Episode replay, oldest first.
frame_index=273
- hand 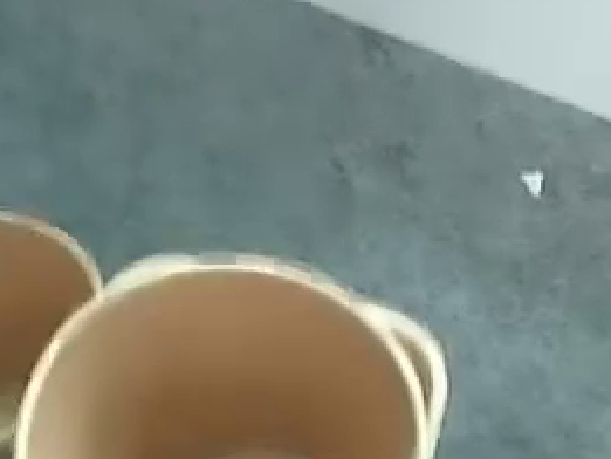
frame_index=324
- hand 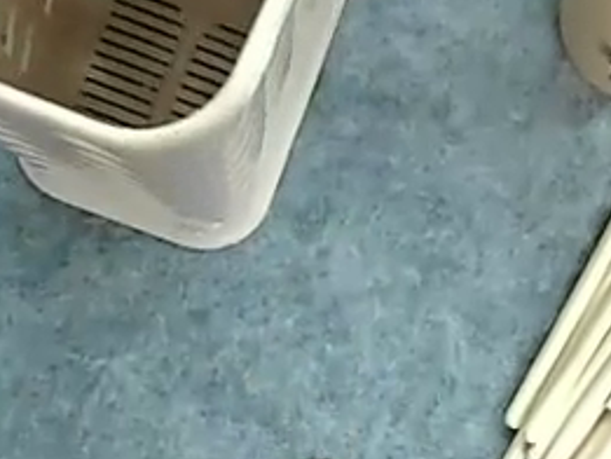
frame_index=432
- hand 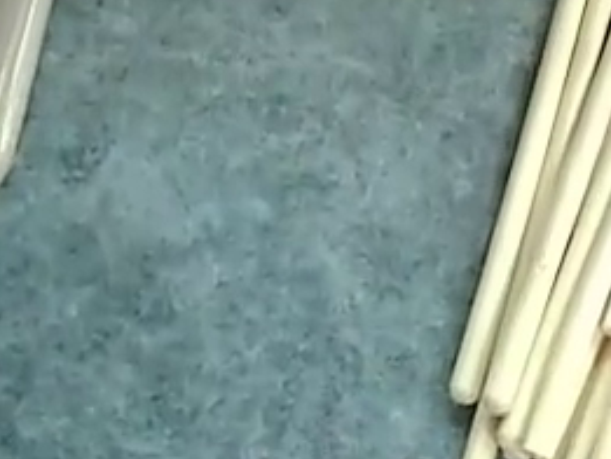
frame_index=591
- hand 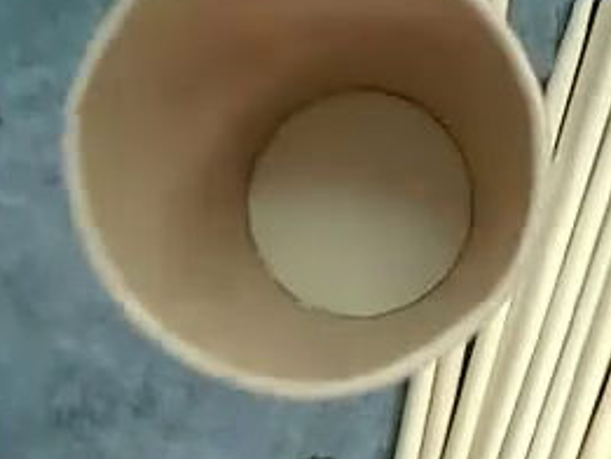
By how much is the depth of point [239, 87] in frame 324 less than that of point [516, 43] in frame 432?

5.9 centimetres

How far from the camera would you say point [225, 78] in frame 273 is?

about 45.7 centimetres

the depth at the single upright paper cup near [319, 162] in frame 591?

about 25.4 centimetres

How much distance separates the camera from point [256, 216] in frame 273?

about 41.7 centimetres

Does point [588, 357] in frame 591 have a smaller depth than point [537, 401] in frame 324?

yes

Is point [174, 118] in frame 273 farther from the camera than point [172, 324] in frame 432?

yes

